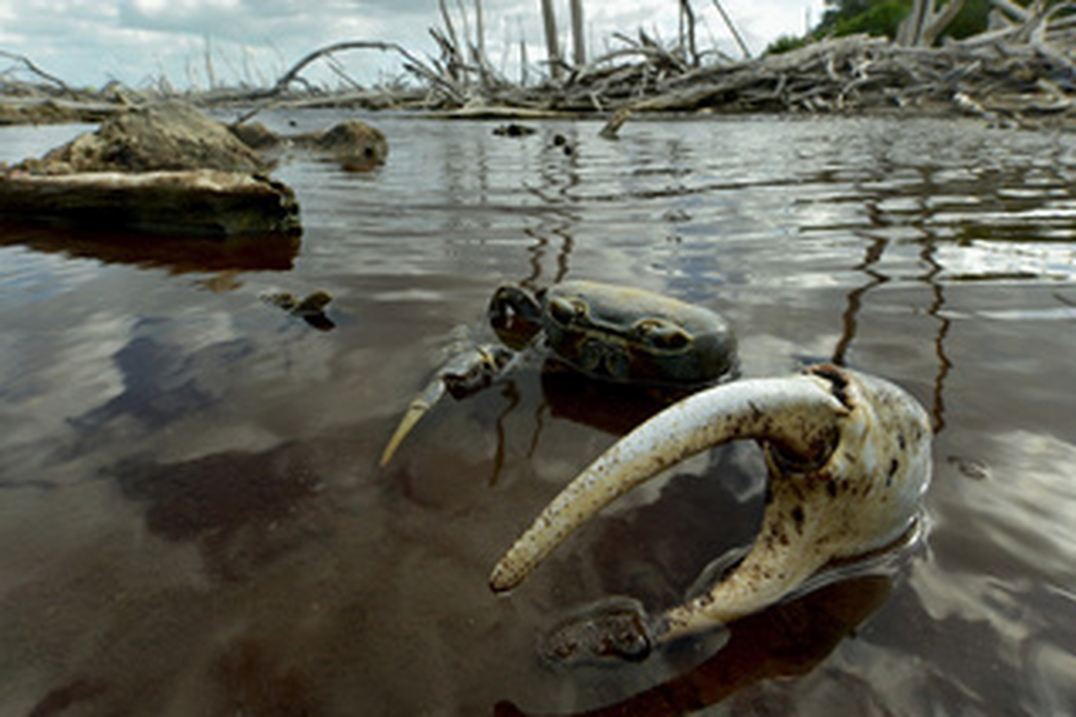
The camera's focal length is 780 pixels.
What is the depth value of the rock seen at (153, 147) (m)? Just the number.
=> 0.703
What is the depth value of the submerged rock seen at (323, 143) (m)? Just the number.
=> 1.094
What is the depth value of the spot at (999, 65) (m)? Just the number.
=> 1.384
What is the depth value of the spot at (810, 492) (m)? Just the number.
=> 0.248
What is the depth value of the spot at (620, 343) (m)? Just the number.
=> 0.318
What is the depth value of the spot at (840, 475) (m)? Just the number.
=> 0.247
